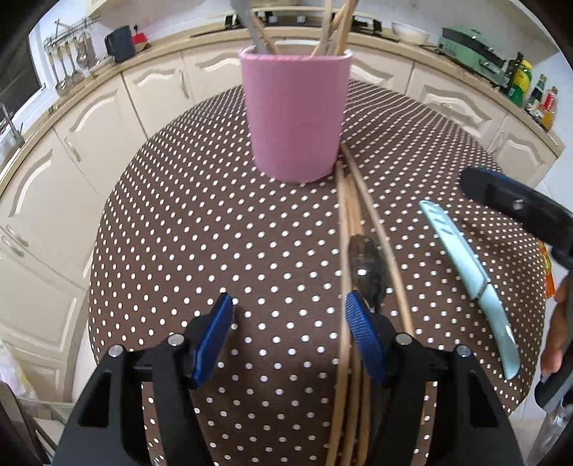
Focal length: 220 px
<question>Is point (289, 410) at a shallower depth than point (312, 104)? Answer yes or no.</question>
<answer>Yes.</answer>
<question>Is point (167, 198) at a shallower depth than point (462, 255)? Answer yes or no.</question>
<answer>No.</answer>
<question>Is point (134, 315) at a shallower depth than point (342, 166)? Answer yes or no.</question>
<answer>Yes.</answer>
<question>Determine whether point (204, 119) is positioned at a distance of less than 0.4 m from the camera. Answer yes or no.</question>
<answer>Yes.</answer>
